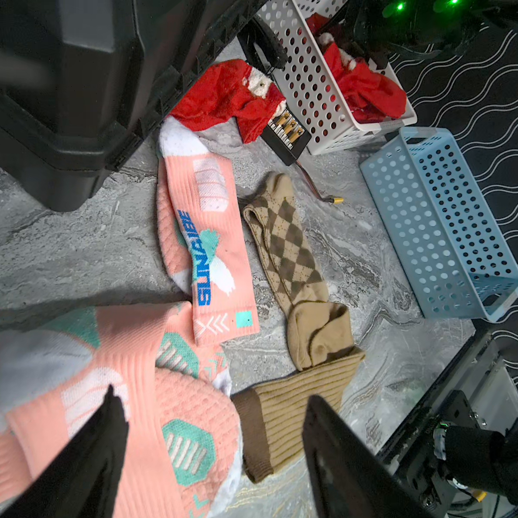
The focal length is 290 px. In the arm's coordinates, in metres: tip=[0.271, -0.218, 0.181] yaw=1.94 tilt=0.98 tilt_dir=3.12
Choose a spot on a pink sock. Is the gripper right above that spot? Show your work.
Pink sock: pixel (184, 435)
Where the gripper would land: (111, 394)
Error right in the picture: about 0.054 m
Error up in the picture: about -0.026 m
Picture right, in the arm's axes = (cos(yaw), sin(yaw)) = (cos(1.94), sin(1.94)) = (-0.361, 0.933)
Picture up, in the arm's axes = (-sin(yaw), cos(yaw)) = (-0.933, -0.361)
Move = error right * picture right + error up * picture up = 0.054 * (-0.361, 0.933) + (-0.026) * (-0.933, -0.361) = (0.005, 0.060) m
Goal = tip + move = (0.271, -0.218) + (0.005, 0.060) = (0.276, -0.158) m
Length of the move = sqrt(0.005^2 + 0.060^2) = 0.060 m
Lined up (within 0.02 m)? 0.060 >= 0.02, so no
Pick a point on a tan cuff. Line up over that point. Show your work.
Tan cuff: pixel (285, 417)
Where the gripper would land: (111, 394)
Error right in the picture: about 0.167 m
Error up in the picture: about -0.022 m
Picture right, in the arm's axes = (cos(yaw), sin(yaw)) = (cos(1.94), sin(1.94)) = (-0.361, 0.933)
Picture up, in the arm's axes = (-sin(yaw), cos(yaw)) = (-0.933, -0.361)
Move = error right * picture right + error up * picture up = 0.167 * (-0.361, 0.933) + (-0.022) * (-0.933, -0.361) = (-0.040, 0.164) m
Goal = tip + move = (0.271, -0.218) + (-0.040, 0.164) = (0.231, -0.054) m
Length of the move = sqrt((-0.040)^2 + 0.164^2) = 0.169 m
Already lined up (within 0.02 m)? 0.169 >= 0.02, so no
